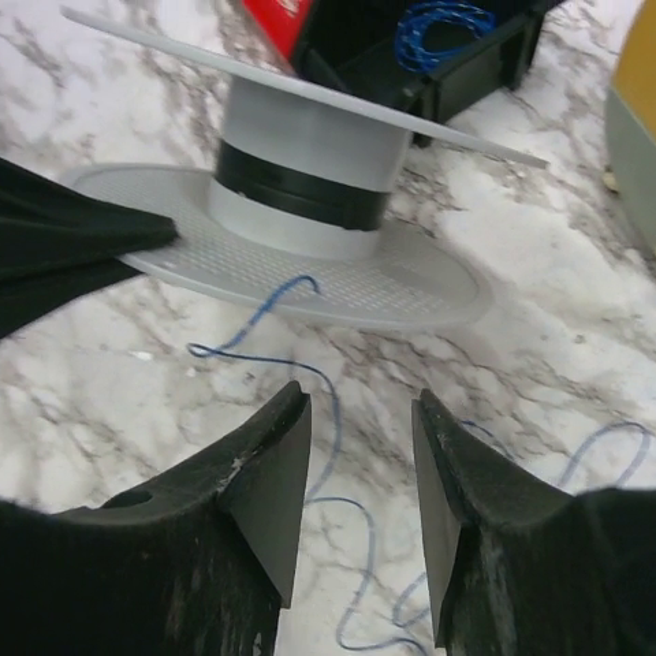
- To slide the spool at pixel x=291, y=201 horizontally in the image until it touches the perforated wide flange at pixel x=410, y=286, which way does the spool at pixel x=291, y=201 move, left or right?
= right
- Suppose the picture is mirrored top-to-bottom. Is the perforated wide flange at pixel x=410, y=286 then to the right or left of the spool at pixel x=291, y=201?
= right
